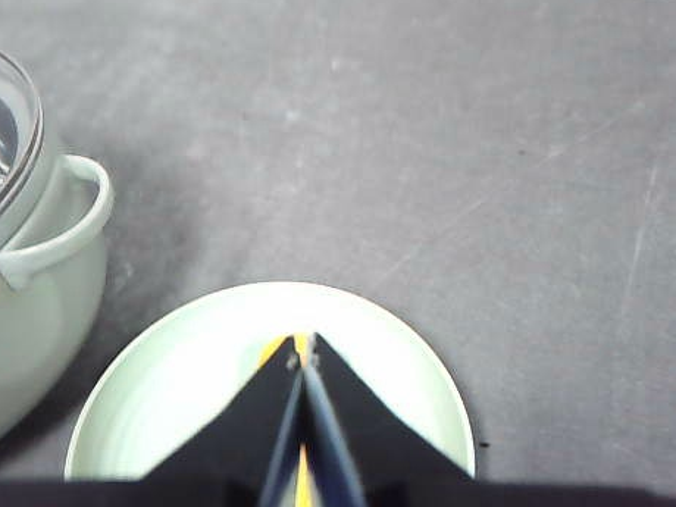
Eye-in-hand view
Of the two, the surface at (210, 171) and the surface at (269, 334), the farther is the surface at (210, 171).
